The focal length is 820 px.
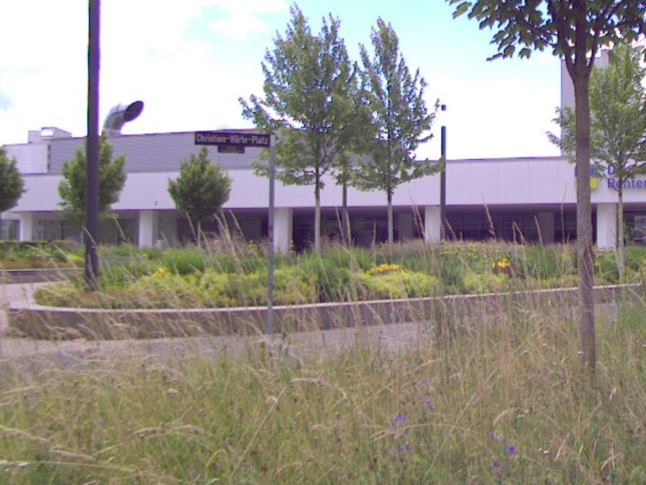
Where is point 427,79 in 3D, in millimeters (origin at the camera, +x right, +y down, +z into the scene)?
(2962, -4417, 22871)

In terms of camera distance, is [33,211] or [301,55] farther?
[33,211]

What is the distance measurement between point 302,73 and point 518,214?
129 feet

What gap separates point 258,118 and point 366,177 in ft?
12.5

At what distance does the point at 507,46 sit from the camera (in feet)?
19.9

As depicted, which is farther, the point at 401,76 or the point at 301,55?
the point at 401,76

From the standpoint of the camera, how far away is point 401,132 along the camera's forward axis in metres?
22.8

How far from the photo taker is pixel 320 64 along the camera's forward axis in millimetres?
20747

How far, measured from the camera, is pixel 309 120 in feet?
67.7

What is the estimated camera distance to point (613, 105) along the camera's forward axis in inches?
776

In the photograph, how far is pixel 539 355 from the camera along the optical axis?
259 inches

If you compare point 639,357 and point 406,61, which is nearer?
point 639,357

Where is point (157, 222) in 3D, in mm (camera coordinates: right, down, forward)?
(-11231, -1365, 59110)

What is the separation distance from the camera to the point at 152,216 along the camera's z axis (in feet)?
181

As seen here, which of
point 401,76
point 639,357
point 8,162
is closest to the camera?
point 639,357

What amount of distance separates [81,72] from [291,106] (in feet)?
21.2

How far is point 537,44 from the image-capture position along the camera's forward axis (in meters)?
6.17

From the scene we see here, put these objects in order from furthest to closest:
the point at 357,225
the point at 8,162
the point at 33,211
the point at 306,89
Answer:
the point at 357,225 > the point at 33,211 > the point at 8,162 > the point at 306,89

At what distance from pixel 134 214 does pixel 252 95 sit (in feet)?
133

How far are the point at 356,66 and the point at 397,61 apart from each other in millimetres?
2761

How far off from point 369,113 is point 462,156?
80.6 ft

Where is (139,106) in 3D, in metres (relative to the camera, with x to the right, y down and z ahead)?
(-14.61, -10.63, 69.19)

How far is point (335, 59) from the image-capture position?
67.7 feet
